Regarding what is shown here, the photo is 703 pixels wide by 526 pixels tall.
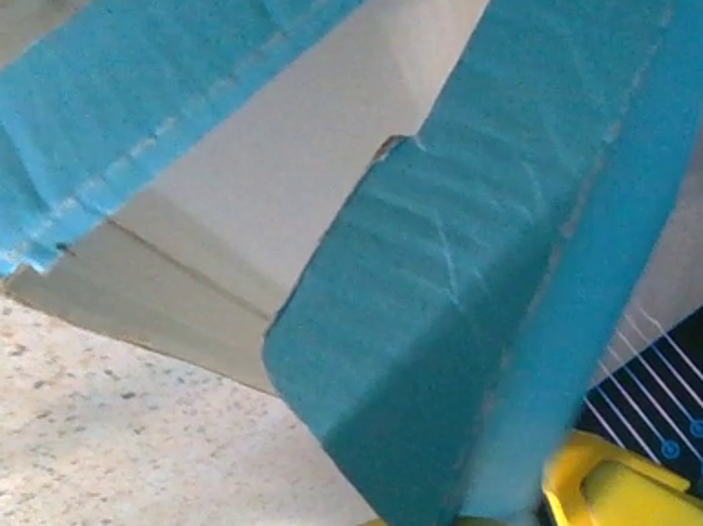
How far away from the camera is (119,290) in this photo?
0.17 meters

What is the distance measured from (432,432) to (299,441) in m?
0.26

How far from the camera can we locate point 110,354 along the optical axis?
0.609 ft

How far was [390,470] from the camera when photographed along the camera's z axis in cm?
7.2

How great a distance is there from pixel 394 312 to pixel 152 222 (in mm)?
95

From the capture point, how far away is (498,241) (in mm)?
75

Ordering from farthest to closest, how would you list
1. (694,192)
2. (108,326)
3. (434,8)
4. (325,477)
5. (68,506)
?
(325,477) → (694,192) → (68,506) → (108,326) → (434,8)

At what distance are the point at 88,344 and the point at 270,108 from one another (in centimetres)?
7.6

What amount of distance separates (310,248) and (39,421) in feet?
0.28

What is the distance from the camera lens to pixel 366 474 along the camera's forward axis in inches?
2.85

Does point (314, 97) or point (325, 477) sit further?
point (325, 477)

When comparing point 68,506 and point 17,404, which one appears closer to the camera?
point 17,404

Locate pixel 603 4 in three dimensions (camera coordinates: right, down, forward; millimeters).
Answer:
(29, -30, 80)

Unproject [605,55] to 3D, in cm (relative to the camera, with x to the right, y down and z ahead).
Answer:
(2.9, -2.4, 7.9)

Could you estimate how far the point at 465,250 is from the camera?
75mm

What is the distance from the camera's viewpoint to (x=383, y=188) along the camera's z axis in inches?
3.12

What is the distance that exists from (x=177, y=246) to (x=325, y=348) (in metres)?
0.10

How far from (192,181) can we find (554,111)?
0.305 feet

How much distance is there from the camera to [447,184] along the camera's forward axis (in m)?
0.08

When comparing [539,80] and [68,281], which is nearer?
[539,80]

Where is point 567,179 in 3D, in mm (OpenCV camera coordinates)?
(23, -9, 75)

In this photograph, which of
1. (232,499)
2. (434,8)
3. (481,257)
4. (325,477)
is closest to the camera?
(481,257)

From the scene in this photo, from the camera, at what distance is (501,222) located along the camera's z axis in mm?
76
